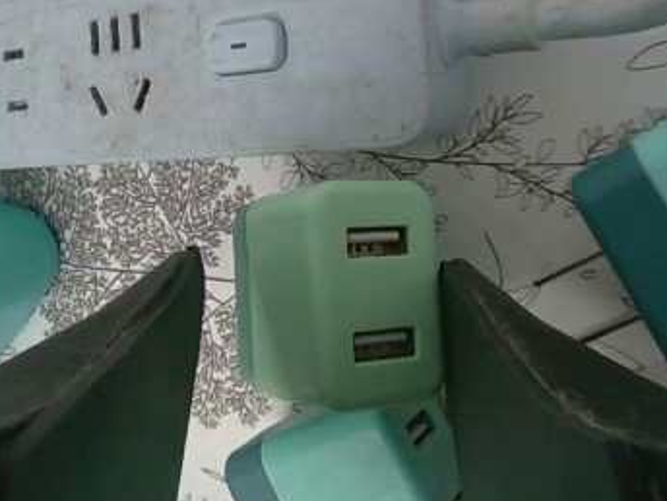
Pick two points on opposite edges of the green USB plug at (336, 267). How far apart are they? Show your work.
Actual size ≈ 3.9 cm
Opposite edges: (335, 181), (340, 408)
Size in the image = √((340 − 335)² + (408 − 181)²) = 227 px
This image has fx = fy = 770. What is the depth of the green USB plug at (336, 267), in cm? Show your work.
Depth = focal length × actual size ÷ size in the image = 770 × 3.9 ÷ 227 = 13.2 cm
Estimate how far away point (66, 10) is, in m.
0.178
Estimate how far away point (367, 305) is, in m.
0.134
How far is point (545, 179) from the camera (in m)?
0.155
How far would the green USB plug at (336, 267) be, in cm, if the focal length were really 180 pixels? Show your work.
Depth = focal length × actual size ÷ size in the image = 180 × 3.9 ÷ 227 = 3.1 cm
